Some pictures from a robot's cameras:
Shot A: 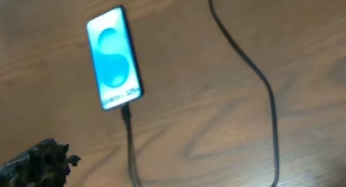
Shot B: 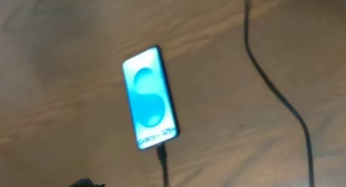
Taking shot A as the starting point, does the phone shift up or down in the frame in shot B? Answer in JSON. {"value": "down"}
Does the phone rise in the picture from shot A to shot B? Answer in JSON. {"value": "no"}
